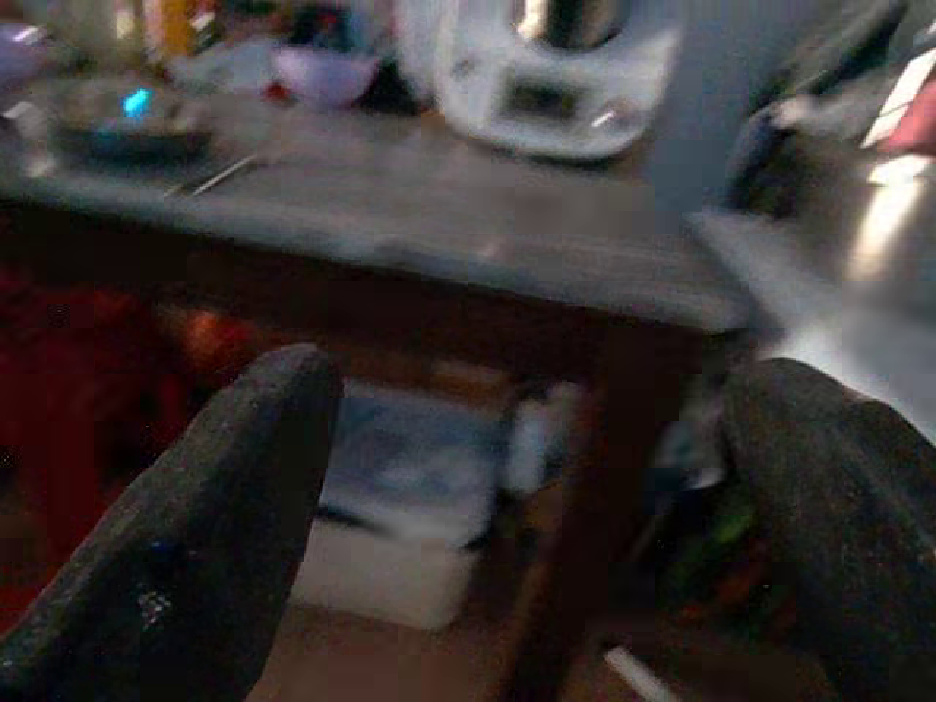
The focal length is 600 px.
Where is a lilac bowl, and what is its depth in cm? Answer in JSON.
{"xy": [326, 79], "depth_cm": 83.0}
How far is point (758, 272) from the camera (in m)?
0.489
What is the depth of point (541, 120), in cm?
73.9
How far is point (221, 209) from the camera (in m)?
0.409
